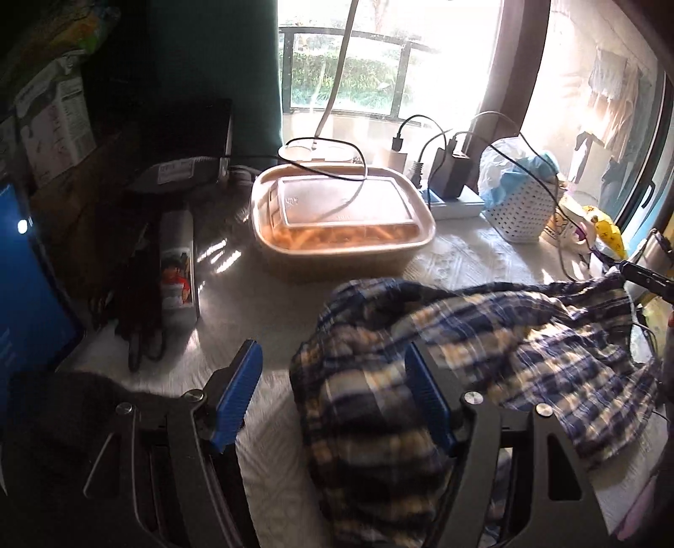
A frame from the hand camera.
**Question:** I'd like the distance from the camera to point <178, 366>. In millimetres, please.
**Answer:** 171 mm

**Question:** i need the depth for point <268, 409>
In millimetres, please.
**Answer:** 164 mm

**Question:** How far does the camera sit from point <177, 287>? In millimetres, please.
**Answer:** 170 mm

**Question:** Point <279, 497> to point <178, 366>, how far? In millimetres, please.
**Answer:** 125 mm

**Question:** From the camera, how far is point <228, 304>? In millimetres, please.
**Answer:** 216 mm

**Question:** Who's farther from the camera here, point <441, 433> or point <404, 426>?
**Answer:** point <404, 426>

